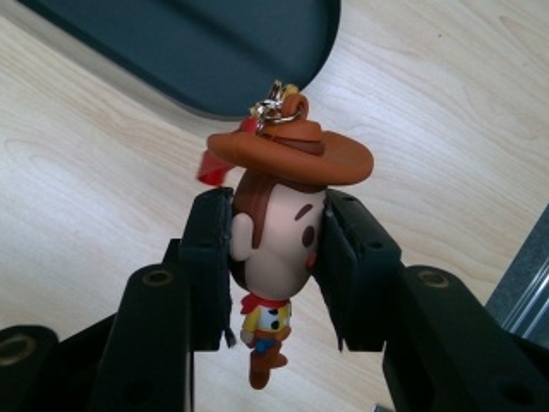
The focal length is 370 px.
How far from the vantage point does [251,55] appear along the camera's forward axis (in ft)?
0.936

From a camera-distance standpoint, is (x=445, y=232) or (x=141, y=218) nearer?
(x=141, y=218)

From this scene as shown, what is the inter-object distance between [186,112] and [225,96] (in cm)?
3.3

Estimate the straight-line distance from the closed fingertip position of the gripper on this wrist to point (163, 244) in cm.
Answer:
19.7

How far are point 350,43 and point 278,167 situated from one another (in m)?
0.252

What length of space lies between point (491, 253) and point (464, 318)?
1.009ft

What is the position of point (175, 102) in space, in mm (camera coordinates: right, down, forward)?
(-76, -80, 281)

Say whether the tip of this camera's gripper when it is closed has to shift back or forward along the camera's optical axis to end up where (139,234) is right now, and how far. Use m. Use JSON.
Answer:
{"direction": "forward", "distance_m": 0.172}

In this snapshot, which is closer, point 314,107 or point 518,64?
point 314,107

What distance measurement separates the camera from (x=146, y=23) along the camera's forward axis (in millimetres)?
272

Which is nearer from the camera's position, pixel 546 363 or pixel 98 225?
pixel 546 363

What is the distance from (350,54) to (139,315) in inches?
11.34

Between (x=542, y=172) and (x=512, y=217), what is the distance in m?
0.046

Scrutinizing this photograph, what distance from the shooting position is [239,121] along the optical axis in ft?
0.950

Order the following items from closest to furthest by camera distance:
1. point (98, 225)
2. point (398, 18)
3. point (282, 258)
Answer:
point (282, 258)
point (98, 225)
point (398, 18)

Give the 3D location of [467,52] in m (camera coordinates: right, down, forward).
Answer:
(0.155, -0.124, 0.314)

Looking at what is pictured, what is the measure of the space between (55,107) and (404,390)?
295 mm

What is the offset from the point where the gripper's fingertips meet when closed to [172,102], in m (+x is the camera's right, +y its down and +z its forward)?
(-0.078, -0.086, 0.168)

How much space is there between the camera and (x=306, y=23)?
289mm

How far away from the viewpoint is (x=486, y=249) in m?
0.330

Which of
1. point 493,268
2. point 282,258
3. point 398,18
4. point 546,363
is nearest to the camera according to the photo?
point 546,363

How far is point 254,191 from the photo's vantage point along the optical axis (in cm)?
9.2

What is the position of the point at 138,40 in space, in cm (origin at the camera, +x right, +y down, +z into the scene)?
(-10.3, -12.5, 27.2)

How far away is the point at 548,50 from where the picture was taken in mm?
324

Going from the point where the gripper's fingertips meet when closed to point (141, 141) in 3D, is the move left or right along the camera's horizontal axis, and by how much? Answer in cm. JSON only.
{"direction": "left", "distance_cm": 10.2}

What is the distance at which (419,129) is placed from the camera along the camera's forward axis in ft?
1.026

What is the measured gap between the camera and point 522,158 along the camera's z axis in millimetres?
328
